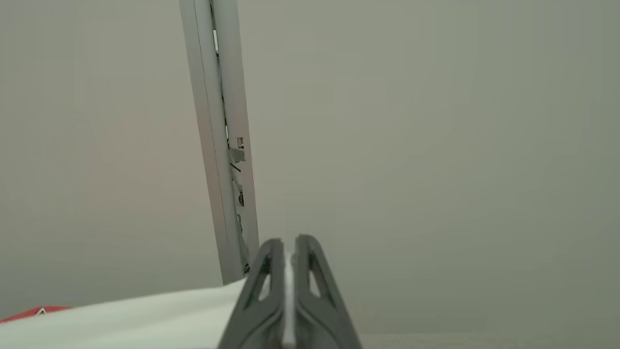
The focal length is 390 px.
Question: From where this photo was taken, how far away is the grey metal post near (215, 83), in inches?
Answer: 21.1 inches

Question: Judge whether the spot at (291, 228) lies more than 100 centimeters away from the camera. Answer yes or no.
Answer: no

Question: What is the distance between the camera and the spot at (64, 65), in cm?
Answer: 51.3 centimeters

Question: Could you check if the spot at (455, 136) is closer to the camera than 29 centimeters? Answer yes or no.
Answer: no

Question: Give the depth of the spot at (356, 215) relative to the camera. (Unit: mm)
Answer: 583 millimeters

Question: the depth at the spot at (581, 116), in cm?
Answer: 53.8 centimeters

